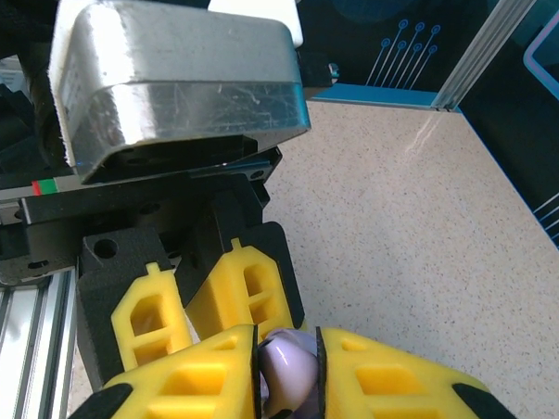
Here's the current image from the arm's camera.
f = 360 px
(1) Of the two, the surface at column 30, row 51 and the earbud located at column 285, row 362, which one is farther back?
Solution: The surface at column 30, row 51
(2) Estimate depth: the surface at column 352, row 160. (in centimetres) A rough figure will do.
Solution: 60 centimetres
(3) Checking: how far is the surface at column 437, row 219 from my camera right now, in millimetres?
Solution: 566 millimetres
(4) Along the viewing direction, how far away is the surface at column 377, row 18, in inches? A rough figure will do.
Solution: 26 inches
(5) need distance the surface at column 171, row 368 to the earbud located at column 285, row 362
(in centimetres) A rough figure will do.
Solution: 3 centimetres
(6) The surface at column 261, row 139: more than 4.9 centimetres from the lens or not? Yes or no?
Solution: Yes
